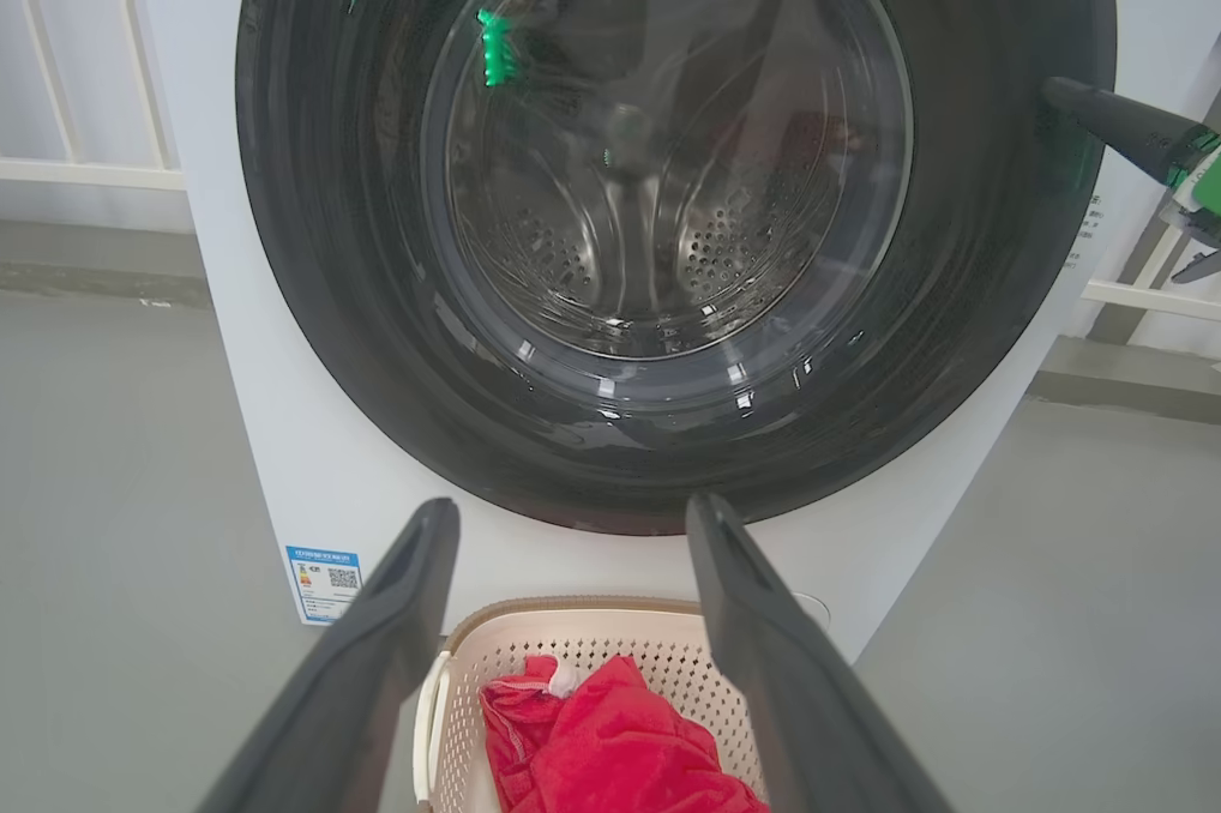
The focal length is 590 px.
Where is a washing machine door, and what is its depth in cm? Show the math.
Pixel: (344, 299)
Edges: (272, 268), (1057, 268)
Size in pixels = 1057 - 272 = 785 px
Actual size ≈ 45.3 cm
Depth = focal length × actual size / size in pixels = 590 × 45.3 / 785 = 34.0 cm
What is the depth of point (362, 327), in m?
0.37
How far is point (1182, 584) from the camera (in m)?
0.77
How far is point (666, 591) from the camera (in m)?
0.54
